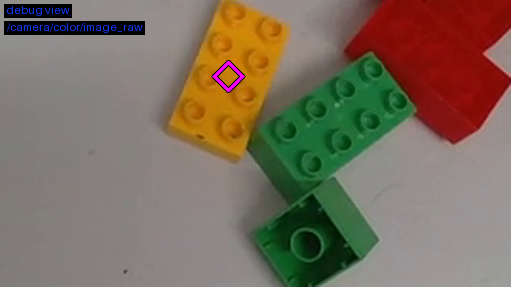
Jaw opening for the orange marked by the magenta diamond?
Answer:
About 3.3 cm
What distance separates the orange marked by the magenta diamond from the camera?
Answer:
About 29.9 cm
